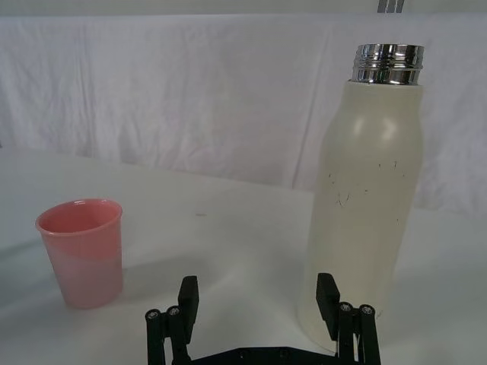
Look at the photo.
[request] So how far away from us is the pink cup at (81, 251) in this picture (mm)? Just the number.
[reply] 241
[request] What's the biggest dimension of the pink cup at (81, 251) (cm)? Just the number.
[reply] 9.9
